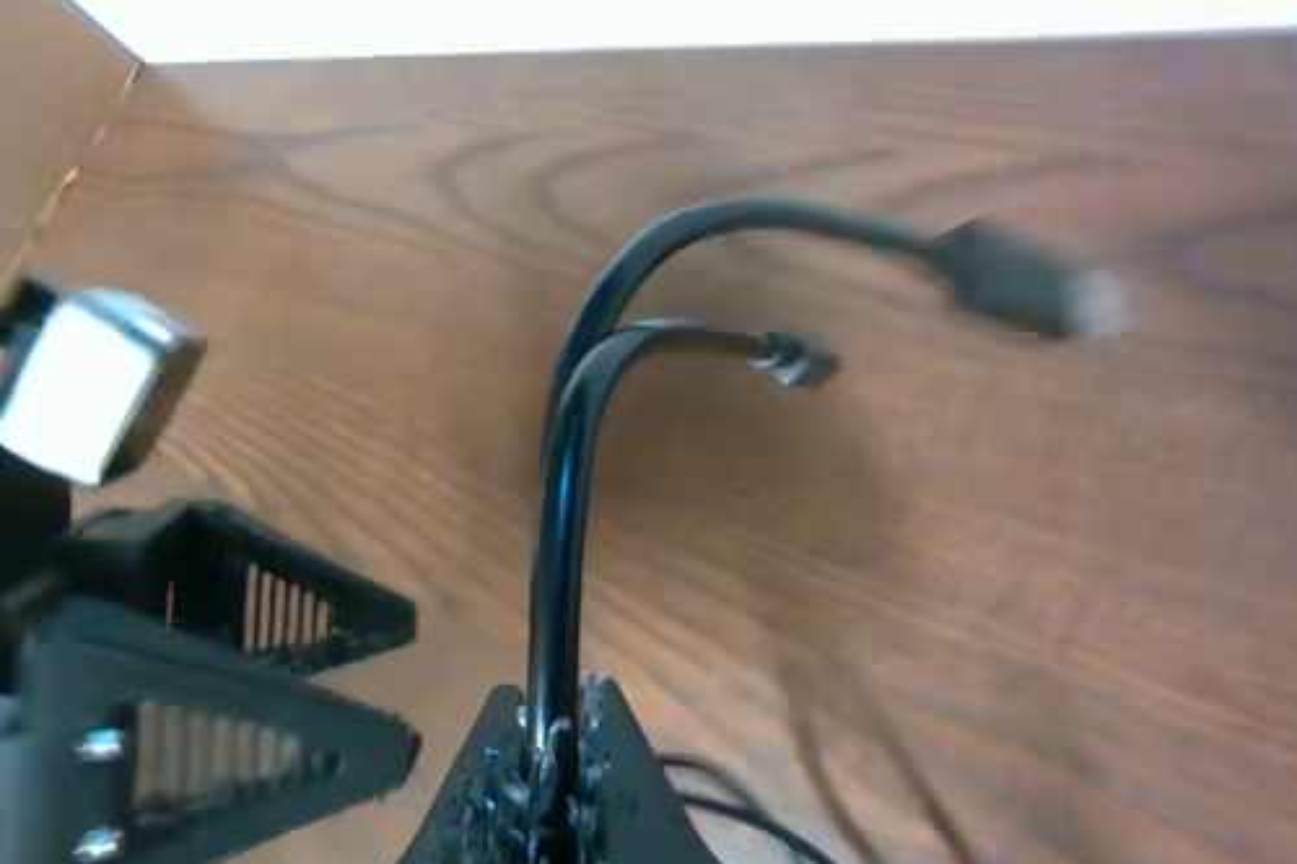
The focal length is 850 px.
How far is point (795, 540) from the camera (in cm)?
35.1
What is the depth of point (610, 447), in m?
0.41
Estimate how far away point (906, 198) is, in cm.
38.1
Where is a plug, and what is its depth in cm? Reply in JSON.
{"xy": [1015, 284], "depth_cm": 34.2}
